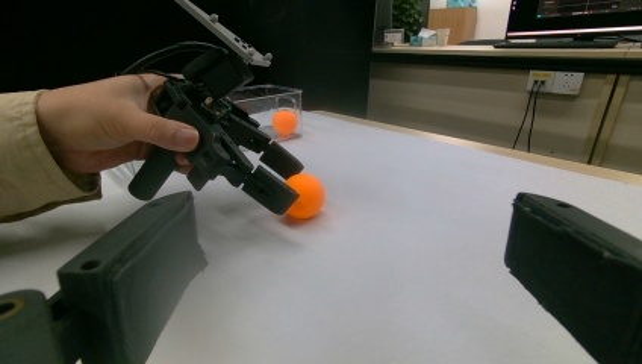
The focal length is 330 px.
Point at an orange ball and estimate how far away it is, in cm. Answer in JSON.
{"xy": [303, 182], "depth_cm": 28.1}
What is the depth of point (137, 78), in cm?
24.1
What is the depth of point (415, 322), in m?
0.187
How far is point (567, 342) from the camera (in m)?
0.172
